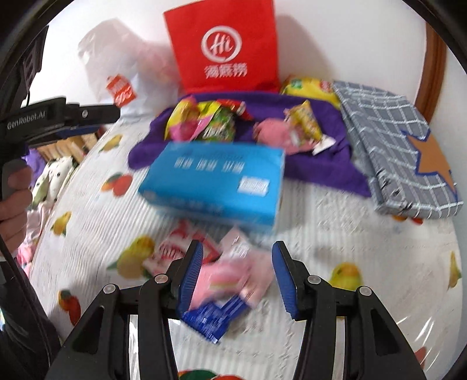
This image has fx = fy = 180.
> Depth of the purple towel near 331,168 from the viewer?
19.9 centimetres
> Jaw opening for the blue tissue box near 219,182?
8.8 centimetres
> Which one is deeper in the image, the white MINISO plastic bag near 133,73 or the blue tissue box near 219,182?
the white MINISO plastic bag
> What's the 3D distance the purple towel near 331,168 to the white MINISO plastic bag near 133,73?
44.1 centimetres
